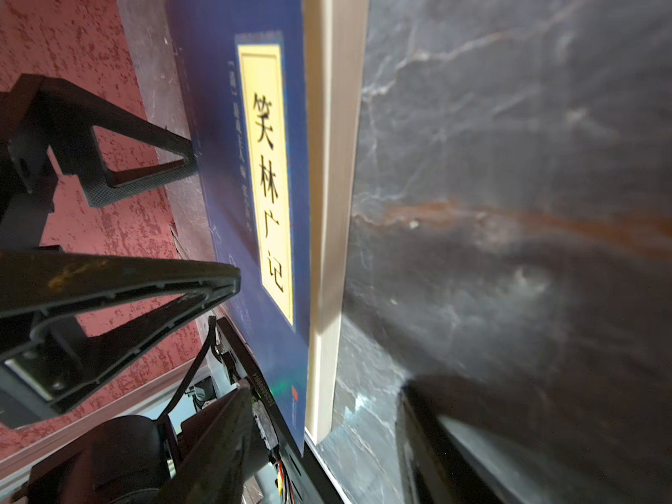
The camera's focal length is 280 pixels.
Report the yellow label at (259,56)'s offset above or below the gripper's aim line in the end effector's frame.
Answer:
up 9.6 cm
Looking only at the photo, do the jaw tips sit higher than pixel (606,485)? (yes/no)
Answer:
yes
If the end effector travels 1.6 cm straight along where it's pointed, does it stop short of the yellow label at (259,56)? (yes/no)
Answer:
yes
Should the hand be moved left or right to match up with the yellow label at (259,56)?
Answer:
left
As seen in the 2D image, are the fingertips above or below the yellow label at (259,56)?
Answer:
below
